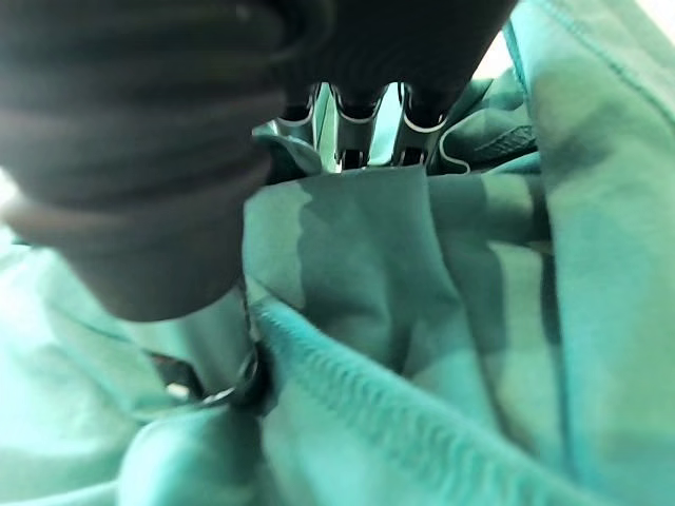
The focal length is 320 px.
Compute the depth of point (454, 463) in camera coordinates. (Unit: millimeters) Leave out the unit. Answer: 64
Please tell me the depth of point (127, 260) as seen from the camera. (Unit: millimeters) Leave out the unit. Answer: 62
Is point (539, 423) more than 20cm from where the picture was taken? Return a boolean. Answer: False
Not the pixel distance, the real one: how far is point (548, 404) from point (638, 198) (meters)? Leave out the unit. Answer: 0.06
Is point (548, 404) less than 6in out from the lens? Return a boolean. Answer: True
